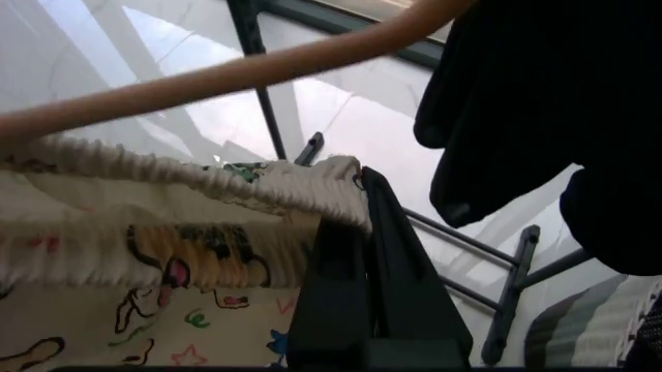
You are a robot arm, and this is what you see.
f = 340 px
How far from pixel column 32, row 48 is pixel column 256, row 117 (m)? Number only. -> 1.113
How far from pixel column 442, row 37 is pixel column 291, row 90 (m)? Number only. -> 0.611
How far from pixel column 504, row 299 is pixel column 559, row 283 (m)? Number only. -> 0.170
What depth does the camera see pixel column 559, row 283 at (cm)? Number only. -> 91.0
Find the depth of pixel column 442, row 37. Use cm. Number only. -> 127.3
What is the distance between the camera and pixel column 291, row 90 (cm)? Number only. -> 129.3
